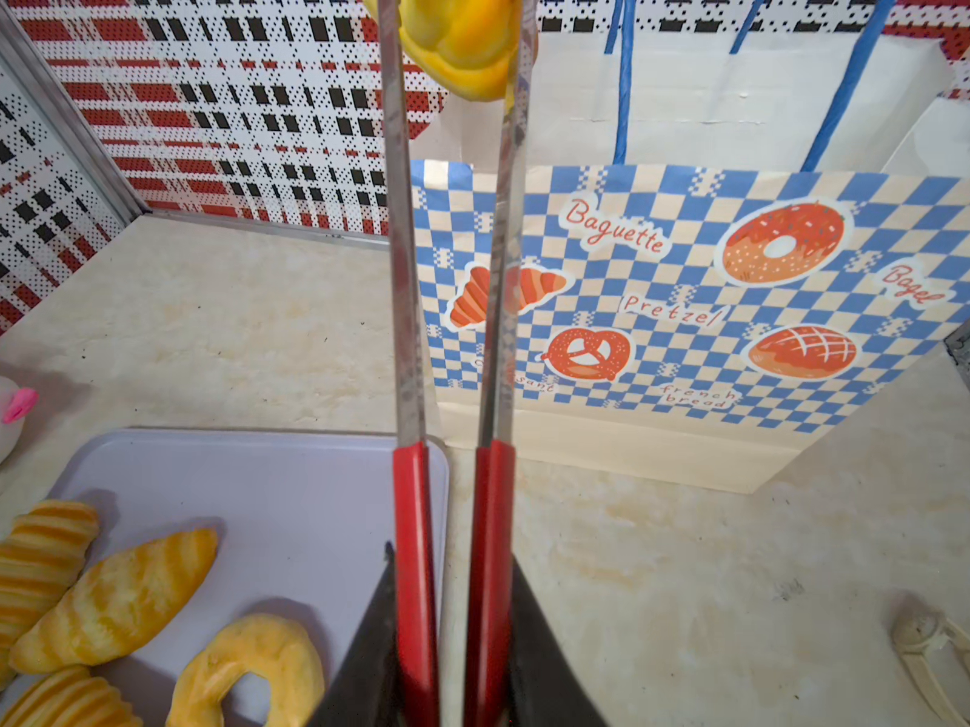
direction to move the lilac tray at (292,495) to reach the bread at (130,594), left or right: left
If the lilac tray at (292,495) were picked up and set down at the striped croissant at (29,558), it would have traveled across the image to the left.
